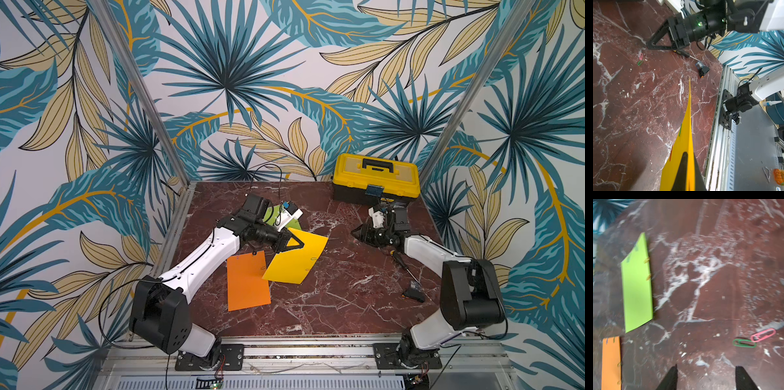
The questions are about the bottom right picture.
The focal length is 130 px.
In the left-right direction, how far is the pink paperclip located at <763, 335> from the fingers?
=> right: 6.7cm
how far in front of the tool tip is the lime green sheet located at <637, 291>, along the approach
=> about 24.3cm
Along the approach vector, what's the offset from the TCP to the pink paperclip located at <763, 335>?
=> about 5.5cm
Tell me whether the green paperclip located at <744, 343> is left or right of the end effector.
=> right
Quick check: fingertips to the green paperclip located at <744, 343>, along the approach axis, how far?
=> about 6.0cm
